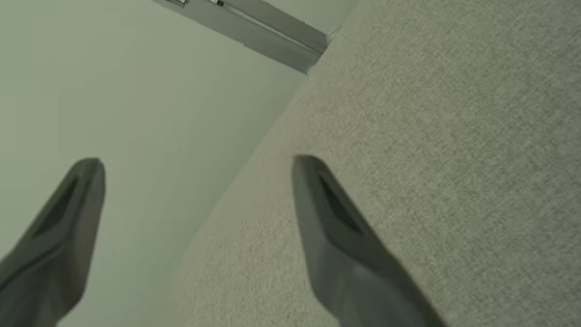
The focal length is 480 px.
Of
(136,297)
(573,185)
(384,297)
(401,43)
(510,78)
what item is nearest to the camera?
(384,297)

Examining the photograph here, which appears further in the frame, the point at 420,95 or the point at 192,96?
the point at 192,96

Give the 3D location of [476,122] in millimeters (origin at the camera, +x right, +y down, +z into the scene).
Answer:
(91, -22, 265)

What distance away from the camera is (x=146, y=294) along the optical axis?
35.57 inches

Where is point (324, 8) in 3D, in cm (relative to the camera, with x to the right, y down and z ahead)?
(4.7, -21.9, 68.8)

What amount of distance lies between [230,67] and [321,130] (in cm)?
35.6

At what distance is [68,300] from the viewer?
8.0cm

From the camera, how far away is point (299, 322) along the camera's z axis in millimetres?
311

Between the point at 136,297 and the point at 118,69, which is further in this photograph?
the point at 136,297

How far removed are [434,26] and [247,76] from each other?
43.2 cm

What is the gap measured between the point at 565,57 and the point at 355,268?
0.649 ft

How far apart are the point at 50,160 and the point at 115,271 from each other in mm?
256

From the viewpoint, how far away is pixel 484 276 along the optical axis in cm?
23.1

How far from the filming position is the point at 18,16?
601 mm

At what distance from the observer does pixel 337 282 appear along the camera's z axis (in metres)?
0.09

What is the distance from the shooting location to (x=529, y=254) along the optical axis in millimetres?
219

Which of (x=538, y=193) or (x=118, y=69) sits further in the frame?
(x=118, y=69)

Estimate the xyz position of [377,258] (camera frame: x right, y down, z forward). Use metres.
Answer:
(0.014, 0.015, 0.085)

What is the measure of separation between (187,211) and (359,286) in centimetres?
77.0

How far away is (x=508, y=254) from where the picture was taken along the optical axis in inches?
8.90

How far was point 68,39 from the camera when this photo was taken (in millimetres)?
633

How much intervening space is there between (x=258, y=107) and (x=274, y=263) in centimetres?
42.3

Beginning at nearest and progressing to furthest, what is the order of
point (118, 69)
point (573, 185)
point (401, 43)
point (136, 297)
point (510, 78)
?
point (573, 185) → point (510, 78) → point (401, 43) → point (118, 69) → point (136, 297)
